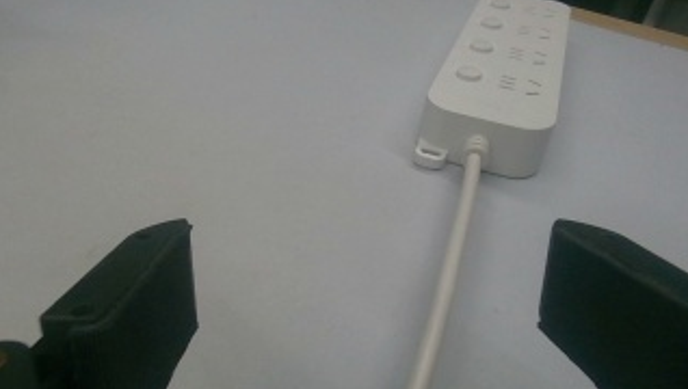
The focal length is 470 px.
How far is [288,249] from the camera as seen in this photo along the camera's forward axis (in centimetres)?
20.6

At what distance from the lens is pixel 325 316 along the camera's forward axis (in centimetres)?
18.0

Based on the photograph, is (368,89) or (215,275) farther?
(368,89)

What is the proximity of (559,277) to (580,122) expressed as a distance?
0.807 ft

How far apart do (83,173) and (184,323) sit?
0.187m

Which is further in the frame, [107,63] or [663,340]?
[107,63]

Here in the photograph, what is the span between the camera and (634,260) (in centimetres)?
8.1

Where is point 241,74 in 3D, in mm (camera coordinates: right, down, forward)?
(-72, -84, 329)

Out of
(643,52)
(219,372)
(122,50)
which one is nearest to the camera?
(219,372)

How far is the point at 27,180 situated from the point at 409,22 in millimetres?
320

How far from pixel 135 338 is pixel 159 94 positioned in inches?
10.51

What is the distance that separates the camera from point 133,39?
364mm

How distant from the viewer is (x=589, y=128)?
0.985 feet

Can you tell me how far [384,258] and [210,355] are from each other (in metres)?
0.083

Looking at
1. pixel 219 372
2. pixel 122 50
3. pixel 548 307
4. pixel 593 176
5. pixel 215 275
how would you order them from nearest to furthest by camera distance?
pixel 548 307 < pixel 219 372 < pixel 215 275 < pixel 593 176 < pixel 122 50

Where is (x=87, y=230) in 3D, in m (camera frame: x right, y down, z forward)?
(-0.117, 0.016, 0.206)

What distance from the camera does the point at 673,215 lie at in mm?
242

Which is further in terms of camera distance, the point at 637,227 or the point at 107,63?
the point at 107,63

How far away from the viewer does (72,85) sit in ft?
1.000

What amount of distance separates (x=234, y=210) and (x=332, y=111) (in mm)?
106

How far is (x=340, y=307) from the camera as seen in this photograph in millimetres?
184

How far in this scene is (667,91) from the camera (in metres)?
0.345

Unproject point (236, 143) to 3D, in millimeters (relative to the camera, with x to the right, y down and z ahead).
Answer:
(-61, -29, 265)
